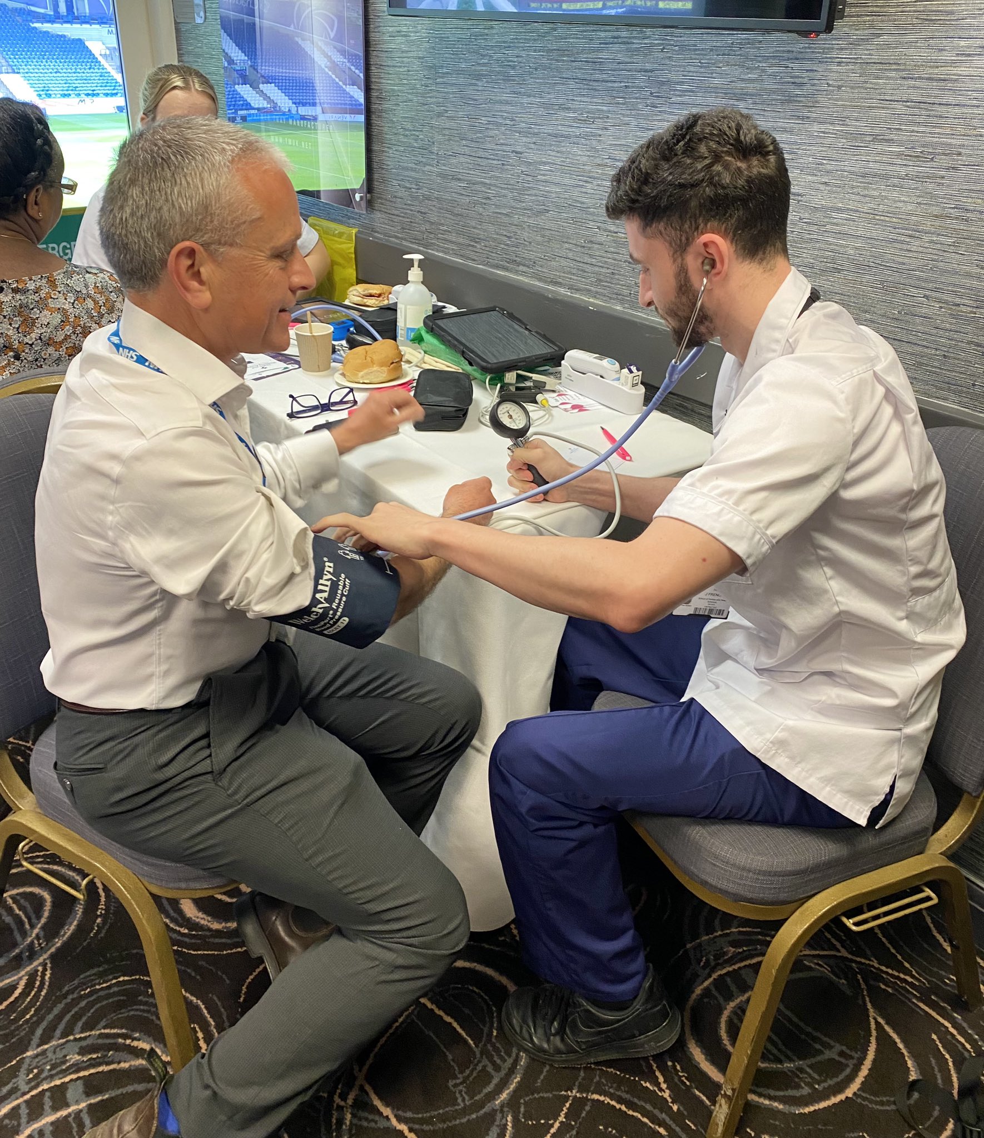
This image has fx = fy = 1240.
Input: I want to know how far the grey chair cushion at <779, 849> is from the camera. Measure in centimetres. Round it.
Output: The camera is 153 centimetres from the grey chair cushion at <779, 849>.
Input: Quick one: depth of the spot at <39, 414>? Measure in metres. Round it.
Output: It's about 1.63 metres away.
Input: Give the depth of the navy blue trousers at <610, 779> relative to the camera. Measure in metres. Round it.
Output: 1.57 metres.
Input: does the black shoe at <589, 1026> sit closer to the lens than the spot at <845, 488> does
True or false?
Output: false
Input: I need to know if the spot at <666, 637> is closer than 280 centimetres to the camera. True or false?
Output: true
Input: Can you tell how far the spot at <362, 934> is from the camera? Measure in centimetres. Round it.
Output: 156 centimetres.
